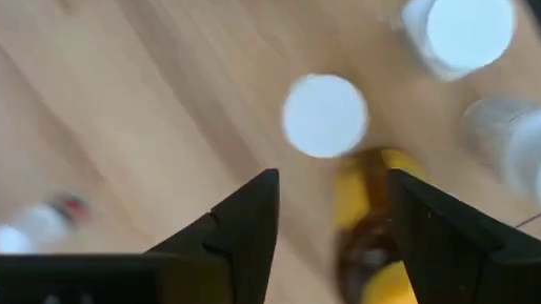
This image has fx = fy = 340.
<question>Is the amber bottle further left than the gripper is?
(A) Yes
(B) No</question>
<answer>(B) No</answer>
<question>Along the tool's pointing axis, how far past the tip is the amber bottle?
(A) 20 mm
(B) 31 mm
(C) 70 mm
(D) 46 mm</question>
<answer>(B) 31 mm</answer>
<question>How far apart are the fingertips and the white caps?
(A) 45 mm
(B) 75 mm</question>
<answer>(B) 75 mm</answer>
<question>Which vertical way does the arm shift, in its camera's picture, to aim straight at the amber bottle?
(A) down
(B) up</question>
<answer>(A) down</answer>
